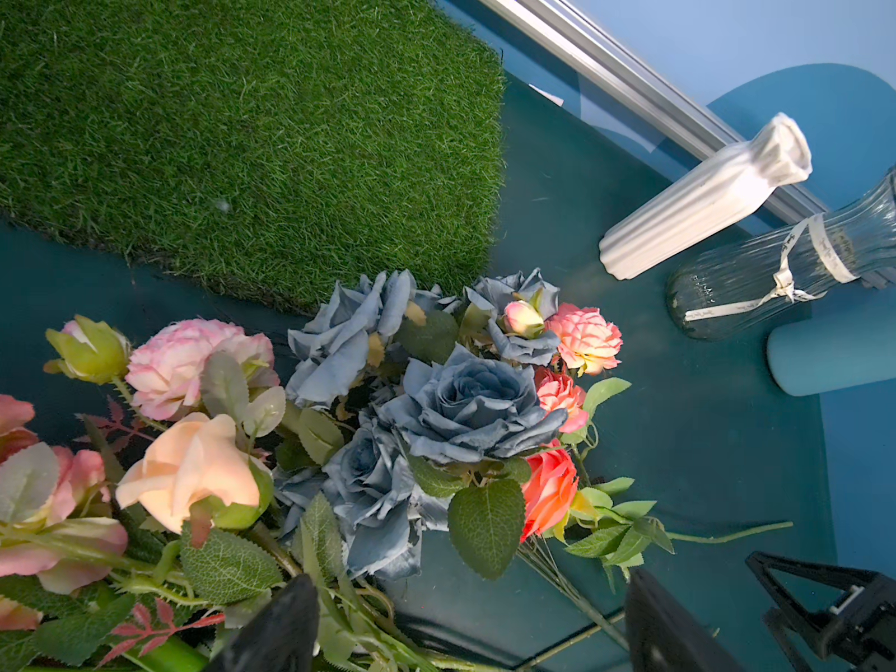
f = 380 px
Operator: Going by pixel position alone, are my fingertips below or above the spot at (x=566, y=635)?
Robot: above
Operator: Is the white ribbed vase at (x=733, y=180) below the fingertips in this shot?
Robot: no
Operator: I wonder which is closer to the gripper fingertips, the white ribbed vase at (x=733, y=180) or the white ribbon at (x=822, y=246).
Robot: white ribbed vase
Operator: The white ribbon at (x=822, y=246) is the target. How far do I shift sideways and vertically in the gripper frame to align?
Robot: right 0.315 m, up 0.026 m
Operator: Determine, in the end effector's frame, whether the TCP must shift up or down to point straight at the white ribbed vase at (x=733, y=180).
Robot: up
